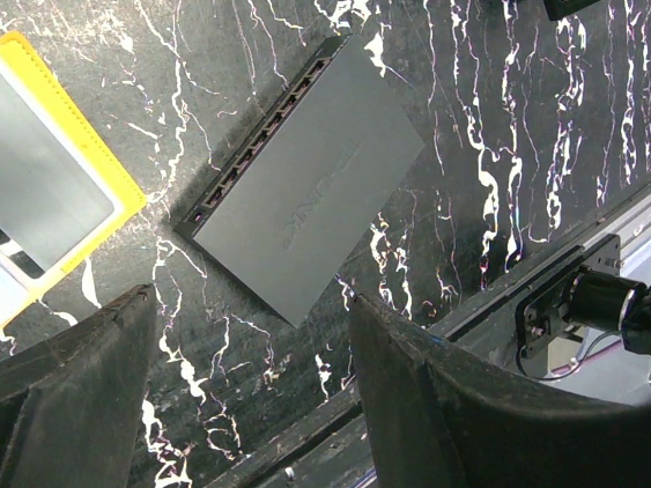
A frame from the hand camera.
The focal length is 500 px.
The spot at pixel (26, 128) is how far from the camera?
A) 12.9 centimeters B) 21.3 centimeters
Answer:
B
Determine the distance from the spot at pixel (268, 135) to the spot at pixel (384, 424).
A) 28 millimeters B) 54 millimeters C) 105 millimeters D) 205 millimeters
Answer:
D
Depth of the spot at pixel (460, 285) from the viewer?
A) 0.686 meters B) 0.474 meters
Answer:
B
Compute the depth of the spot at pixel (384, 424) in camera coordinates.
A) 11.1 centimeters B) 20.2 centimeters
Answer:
A
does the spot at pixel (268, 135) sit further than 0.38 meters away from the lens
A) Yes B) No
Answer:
B
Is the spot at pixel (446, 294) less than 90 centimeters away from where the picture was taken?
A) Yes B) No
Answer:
A
